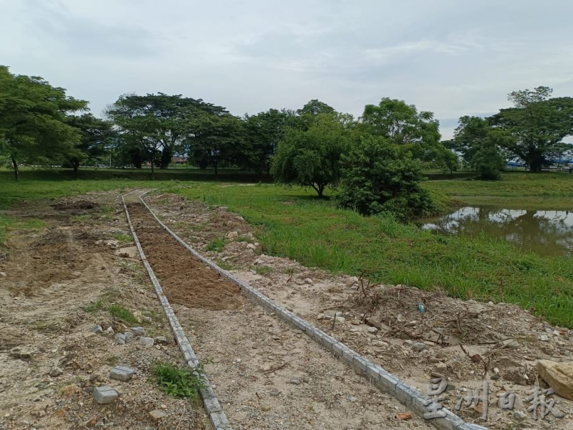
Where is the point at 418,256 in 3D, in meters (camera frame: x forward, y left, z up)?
(9.26, -3.03, -0.95)

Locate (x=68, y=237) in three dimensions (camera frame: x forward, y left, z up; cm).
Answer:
(1085, 584, -61)

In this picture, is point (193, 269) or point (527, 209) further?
point (527, 209)

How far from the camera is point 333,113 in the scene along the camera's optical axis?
37.8 meters

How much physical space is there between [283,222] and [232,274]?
6.88m

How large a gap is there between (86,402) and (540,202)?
129ft

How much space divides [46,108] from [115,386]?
19731 millimetres

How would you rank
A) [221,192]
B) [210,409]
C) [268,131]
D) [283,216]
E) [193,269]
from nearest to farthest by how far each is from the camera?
[210,409], [193,269], [283,216], [221,192], [268,131]

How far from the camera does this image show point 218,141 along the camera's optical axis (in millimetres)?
46781

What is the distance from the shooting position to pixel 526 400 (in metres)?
3.50

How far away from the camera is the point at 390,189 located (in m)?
20.6

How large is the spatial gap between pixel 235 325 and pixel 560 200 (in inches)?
1564

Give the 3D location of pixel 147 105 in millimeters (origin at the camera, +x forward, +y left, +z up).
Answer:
(56531, 19467, 15286)

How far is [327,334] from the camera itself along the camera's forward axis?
4.85m

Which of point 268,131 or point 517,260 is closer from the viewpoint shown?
point 517,260

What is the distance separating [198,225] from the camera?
13.6 metres

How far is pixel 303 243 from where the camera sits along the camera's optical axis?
1002 centimetres

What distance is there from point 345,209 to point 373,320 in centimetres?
1485

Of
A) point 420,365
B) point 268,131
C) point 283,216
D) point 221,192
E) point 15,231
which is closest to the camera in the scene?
point 420,365

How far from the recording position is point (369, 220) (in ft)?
50.3

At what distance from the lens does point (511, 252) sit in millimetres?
10578

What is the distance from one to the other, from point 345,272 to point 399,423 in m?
4.61

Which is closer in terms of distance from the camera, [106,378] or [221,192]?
[106,378]
